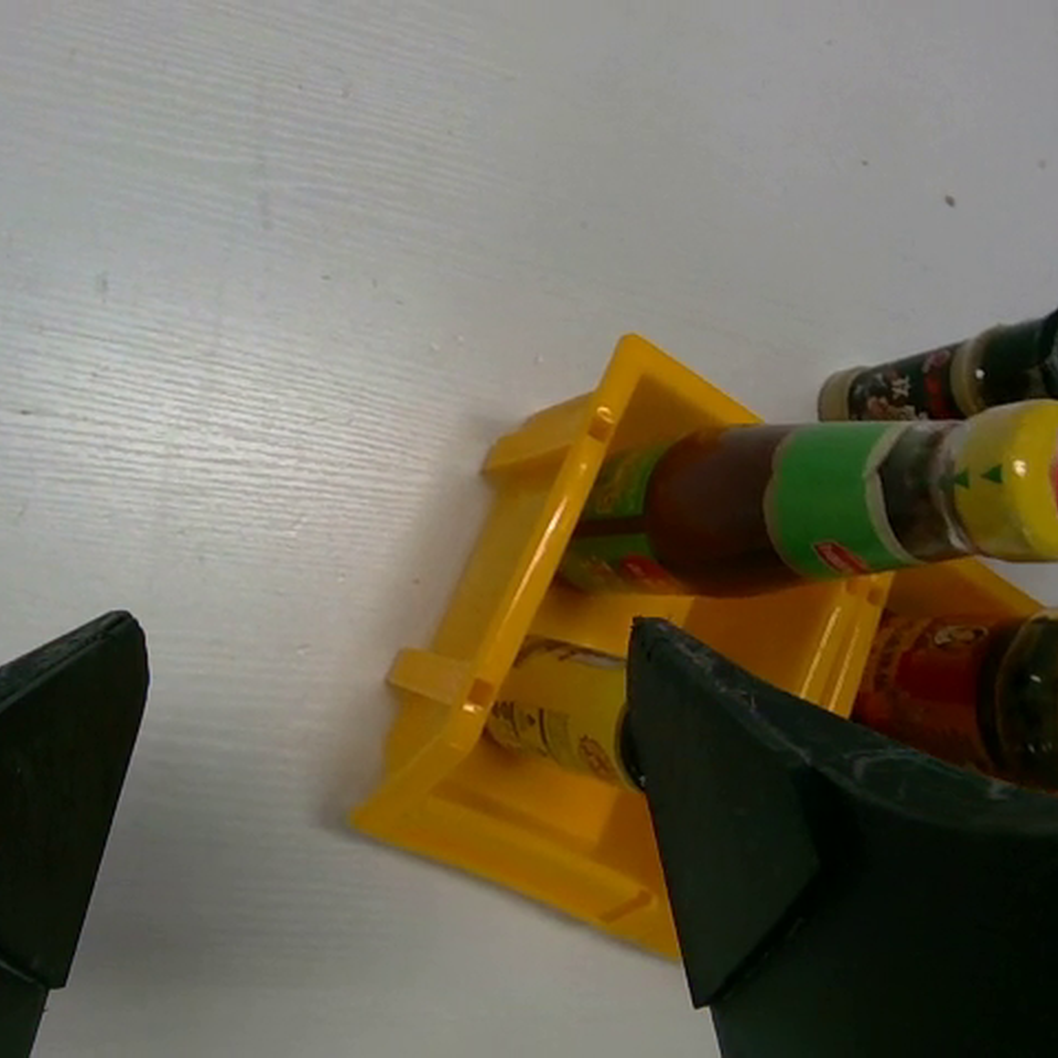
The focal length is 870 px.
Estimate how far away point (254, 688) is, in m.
0.306
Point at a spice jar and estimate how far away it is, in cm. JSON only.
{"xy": [730, 508], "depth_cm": 23.3}
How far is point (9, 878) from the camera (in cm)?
10.1
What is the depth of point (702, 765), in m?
0.109
